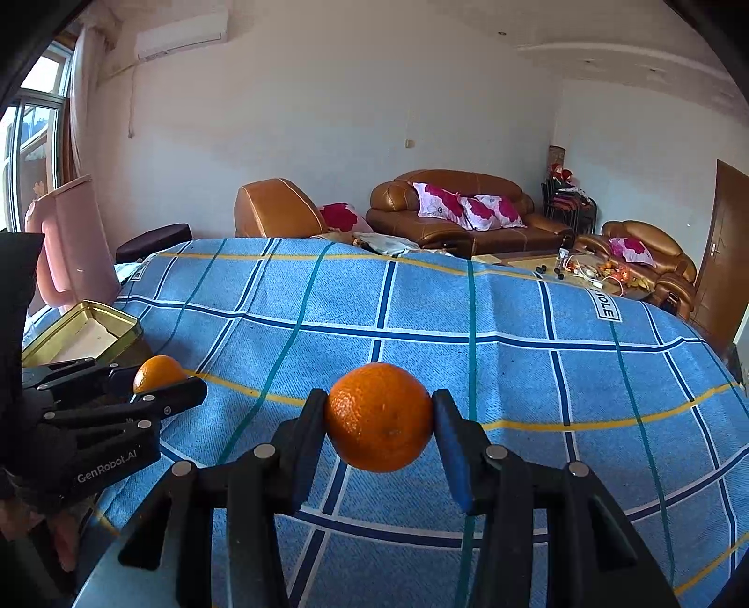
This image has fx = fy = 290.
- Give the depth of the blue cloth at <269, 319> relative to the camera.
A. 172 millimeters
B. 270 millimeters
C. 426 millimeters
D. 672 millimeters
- B
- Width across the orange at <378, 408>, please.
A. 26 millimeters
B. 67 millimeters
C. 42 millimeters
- C
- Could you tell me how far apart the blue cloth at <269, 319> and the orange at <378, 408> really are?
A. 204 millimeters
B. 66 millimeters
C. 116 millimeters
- A
